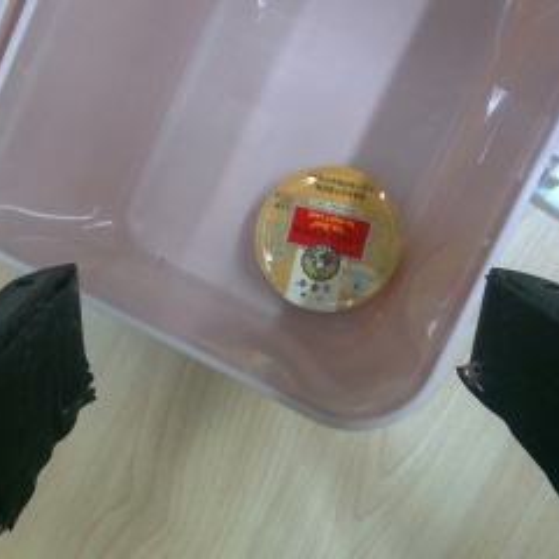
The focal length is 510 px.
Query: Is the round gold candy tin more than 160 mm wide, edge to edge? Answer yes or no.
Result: no
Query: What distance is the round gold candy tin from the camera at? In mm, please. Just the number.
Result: 244
